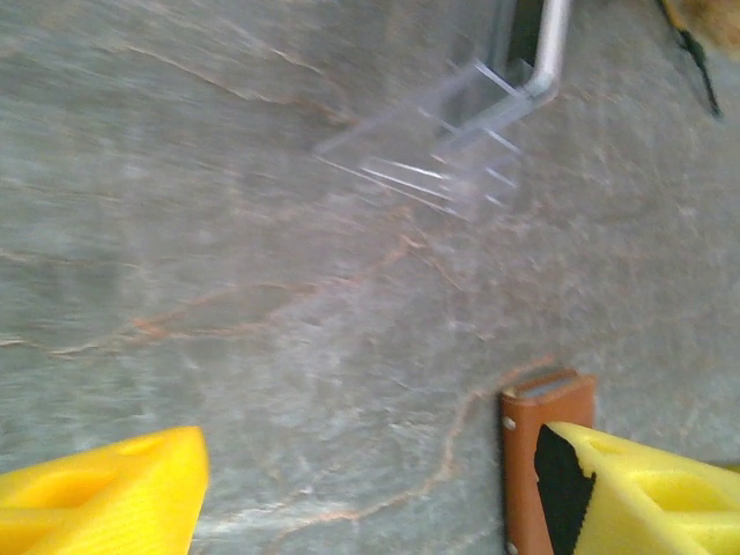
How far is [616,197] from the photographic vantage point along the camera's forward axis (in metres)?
0.33

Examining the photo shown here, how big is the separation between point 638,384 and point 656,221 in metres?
0.13

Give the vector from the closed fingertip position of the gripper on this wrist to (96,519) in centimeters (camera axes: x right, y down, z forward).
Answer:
(-3.6, -0.3, -3.4)

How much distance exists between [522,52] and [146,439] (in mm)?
142

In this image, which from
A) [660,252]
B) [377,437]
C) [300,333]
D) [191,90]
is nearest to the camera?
[191,90]

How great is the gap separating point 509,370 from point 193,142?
208 millimetres

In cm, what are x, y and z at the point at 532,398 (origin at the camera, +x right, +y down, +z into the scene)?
(9.5, 6.8, 25.7)

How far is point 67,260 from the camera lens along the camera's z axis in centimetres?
15.1

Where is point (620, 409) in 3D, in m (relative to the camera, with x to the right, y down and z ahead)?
(0.189, 0.097, 0.334)

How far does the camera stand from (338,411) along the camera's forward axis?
0.675 ft

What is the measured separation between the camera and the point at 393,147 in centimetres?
22.3

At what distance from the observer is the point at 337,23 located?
207 millimetres

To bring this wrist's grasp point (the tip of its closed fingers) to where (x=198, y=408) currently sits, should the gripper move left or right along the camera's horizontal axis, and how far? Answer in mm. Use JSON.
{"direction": "left", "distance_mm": 65}

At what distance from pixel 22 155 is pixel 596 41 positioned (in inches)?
13.80

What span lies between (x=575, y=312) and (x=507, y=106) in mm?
207

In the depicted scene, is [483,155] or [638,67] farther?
[638,67]

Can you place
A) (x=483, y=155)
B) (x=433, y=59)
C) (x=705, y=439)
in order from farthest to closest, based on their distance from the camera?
(x=705, y=439) > (x=483, y=155) > (x=433, y=59)

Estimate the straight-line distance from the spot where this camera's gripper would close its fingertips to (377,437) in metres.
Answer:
0.13

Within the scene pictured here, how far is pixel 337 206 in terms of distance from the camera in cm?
20.6

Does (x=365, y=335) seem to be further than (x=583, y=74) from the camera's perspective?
No

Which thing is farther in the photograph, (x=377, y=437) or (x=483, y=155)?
(x=483, y=155)

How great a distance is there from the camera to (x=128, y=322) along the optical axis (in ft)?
0.53

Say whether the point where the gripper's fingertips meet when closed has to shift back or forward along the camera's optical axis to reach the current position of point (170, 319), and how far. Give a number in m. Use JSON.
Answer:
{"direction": "forward", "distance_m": 0.074}

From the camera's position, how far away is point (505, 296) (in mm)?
267

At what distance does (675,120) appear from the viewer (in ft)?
1.26

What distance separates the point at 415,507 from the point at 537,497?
3.03 inches

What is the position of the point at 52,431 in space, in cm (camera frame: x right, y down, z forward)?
(-10.3, 5.0, 14.8)
